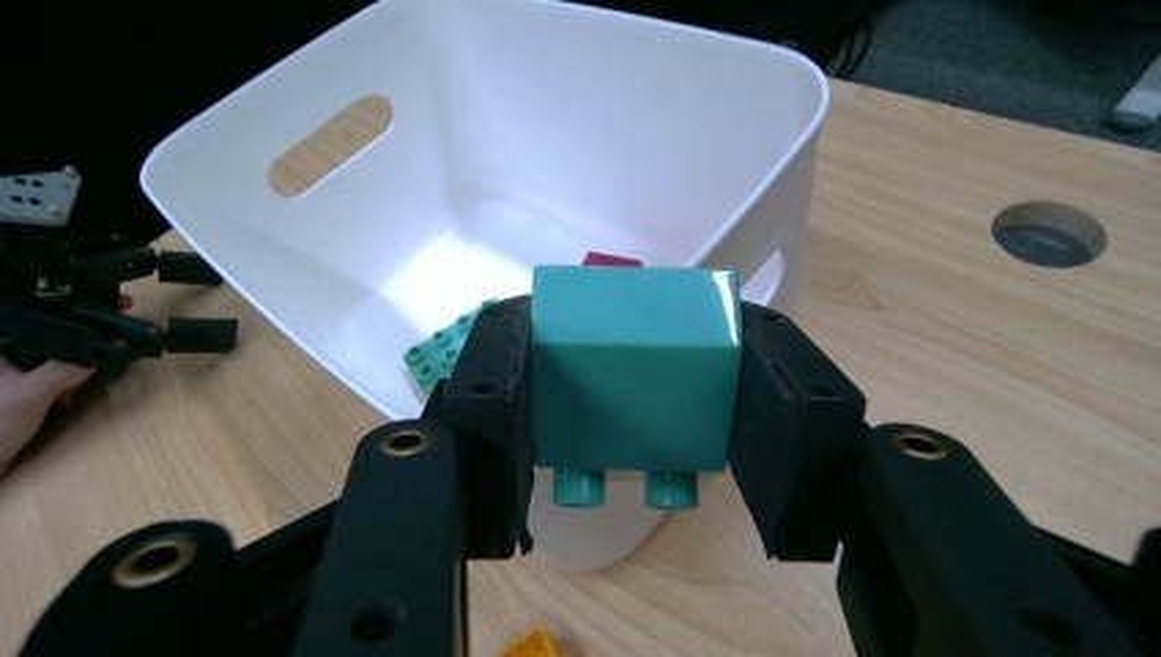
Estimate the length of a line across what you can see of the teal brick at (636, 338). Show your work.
Physical size ≈ 3.5 cm
Edges: (636, 264), (636, 469)
Apparent size = 469 - 264 = 205 px
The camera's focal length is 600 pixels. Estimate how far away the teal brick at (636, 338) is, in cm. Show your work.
Depth = focal length × physical size / apparent size = 600 × 3.5 / 205 = 10.2 cm
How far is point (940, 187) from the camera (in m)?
0.344
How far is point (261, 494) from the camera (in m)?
0.323
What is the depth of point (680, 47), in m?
0.235
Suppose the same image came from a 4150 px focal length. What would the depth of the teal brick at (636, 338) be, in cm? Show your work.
Depth = focal length × physical size / apparent size = 4150 × 3.5 / 205 = 70.9 cm
